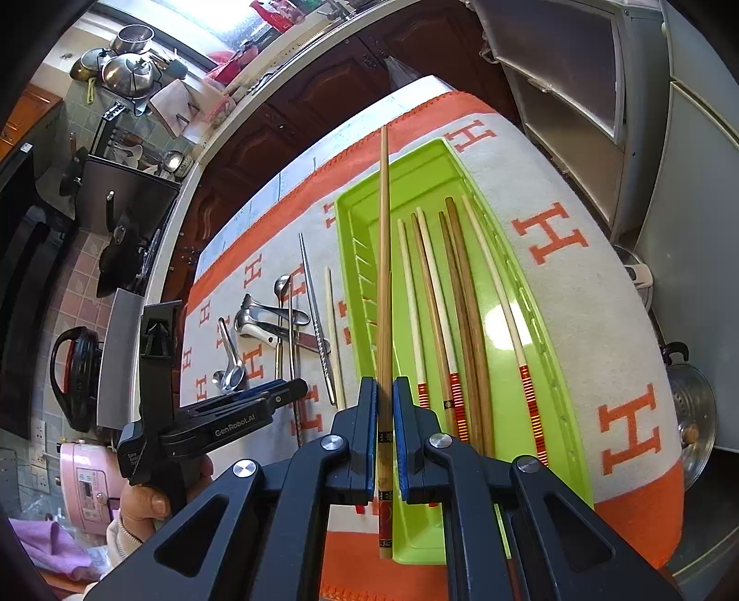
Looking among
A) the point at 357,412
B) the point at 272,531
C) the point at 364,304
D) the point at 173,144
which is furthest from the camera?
the point at 173,144

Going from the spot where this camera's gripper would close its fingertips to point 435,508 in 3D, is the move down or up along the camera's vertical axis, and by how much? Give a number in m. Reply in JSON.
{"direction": "down", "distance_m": 0.095}

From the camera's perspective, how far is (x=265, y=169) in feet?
2.958

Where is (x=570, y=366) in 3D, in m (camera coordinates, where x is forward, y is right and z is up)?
(0.148, 0.117, -0.030)

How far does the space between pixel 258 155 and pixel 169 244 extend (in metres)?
0.470

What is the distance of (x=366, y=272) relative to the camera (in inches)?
9.13

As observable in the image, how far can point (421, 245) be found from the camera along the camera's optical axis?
228mm

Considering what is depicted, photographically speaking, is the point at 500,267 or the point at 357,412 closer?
the point at 357,412

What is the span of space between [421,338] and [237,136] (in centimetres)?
98.7

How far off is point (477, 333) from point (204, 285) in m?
0.543

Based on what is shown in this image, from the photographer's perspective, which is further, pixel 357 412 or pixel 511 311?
pixel 511 311

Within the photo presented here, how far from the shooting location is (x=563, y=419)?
0.132 metres

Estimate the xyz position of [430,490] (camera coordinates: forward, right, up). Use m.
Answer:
(0.067, 0.013, -0.047)

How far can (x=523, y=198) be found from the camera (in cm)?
19.4

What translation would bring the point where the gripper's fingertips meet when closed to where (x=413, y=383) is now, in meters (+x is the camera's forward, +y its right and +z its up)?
(0.071, 0.021, -0.011)

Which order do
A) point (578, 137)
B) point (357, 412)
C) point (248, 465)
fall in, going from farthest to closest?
1. point (578, 137)
2. point (357, 412)
3. point (248, 465)

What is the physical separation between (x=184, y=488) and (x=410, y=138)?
39.9 cm

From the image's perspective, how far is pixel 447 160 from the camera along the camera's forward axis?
0.717 ft

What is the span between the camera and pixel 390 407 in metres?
0.115

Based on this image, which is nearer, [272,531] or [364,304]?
[272,531]

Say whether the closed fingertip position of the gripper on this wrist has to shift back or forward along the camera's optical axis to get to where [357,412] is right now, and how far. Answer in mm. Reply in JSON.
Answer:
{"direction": "back", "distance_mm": 32}

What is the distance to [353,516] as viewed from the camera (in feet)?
0.637

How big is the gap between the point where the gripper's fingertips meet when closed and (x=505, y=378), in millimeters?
85

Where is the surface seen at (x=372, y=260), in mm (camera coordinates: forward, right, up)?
(250, -9, 51)

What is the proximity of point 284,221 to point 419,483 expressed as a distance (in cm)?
39.3

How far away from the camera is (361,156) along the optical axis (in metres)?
0.328

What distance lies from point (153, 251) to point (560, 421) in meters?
1.027
